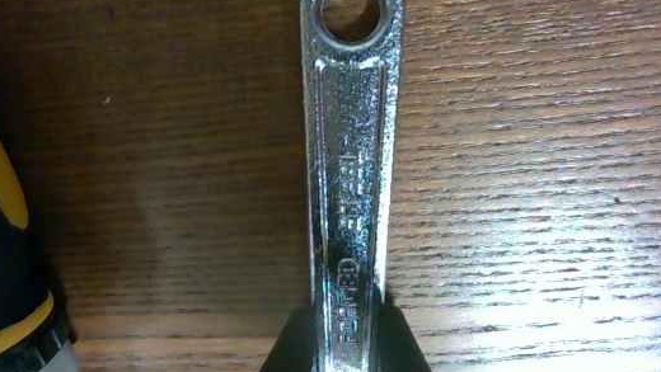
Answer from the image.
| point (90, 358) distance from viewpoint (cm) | 10.6 |
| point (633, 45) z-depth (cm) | 7.4 |
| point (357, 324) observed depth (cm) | 9.5 |
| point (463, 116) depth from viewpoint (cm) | 8.0 |
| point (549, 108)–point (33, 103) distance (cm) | 10.3 |
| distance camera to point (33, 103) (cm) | 8.4 |
